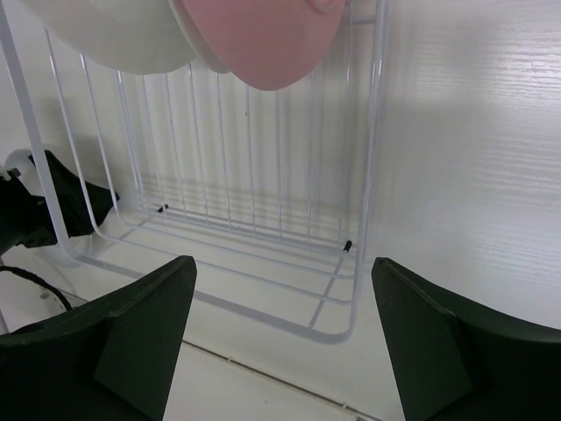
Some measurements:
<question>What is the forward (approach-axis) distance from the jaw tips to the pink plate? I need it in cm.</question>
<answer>8</answer>
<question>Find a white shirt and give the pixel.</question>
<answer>can't see any white shirt</answer>
